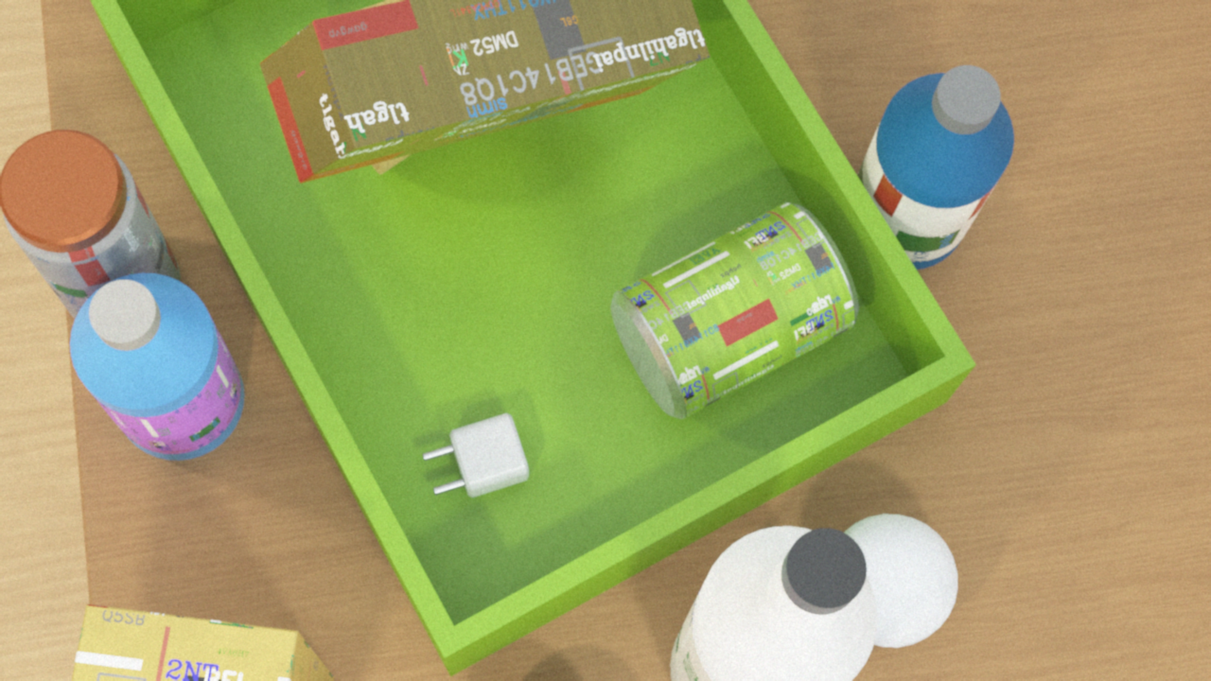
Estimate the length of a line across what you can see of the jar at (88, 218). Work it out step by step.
Real span ≈ 6.0 cm
Edges: (25, 252), (139, 191)
Apparent span = √((139 − 25)² + (252 − 191)²) = 129 px
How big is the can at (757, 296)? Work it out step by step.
Real span ≈ 12.1 cm
Edges: (633, 364), (839, 252)
Apparent span = √((839 − 633)² + (364 − 252)²) = 234 px
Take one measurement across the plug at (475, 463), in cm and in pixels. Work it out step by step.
Real span ≈ 3.5 cm
Edges: (464, 427), (485, 493)
Apparent span = √((485 − 464)² + (493 − 427)²) = 69 px
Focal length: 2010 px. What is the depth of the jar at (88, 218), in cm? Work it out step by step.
Distance = focal length × real span / apparent span = 2010 × 6.0 / 129 = 93.5 cm
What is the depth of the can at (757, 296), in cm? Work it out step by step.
Distance = focal length × real span / apparent span = 2010 × 12.1 / 234 = 103.9 cm
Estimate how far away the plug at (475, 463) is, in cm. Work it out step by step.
Distance = focal length × real span / apparent span = 2010 × 3.5 / 69 = 102.0 cm
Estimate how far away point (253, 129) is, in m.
1.103
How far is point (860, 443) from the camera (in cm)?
104.2
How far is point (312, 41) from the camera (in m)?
0.918
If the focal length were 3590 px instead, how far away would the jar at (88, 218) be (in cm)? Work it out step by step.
Distance = focal length × real span / apparent span = 3590 × 6.0 / 129 = 167.0 cm
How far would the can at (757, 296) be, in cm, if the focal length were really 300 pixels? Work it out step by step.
Distance = focal length × real span / apparent span = 300 × 12.1 / 234 = 15.5 cm
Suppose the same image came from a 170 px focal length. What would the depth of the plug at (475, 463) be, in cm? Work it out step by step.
Distance = focal length × real span / apparent span = 170 × 3.5 / 69 = 8.6 cm
